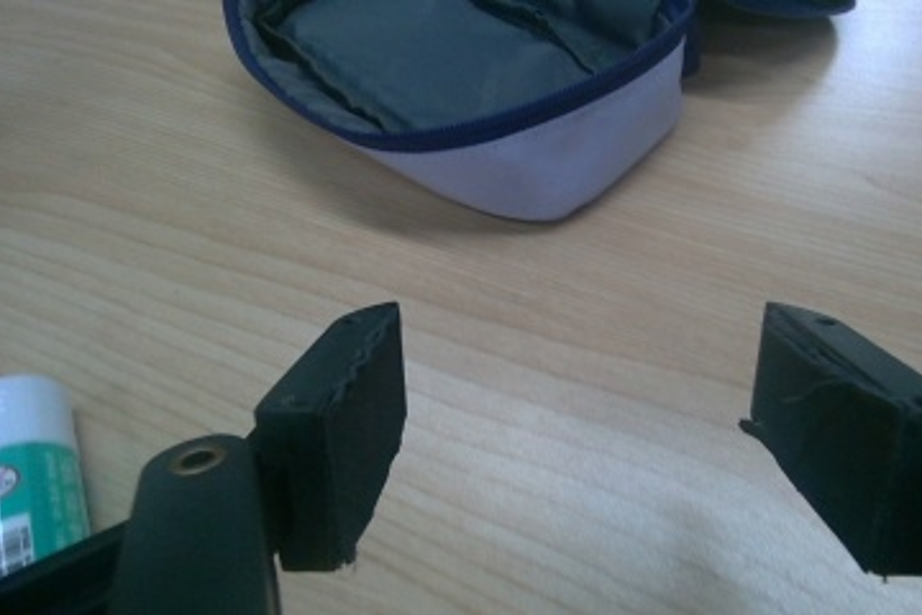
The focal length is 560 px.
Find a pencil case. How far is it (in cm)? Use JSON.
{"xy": [482, 80], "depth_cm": 24.4}
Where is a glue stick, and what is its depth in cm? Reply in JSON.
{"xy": [37, 488], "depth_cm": 14.0}
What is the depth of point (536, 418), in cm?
15.8
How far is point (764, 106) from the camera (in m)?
0.226
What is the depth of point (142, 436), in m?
0.167
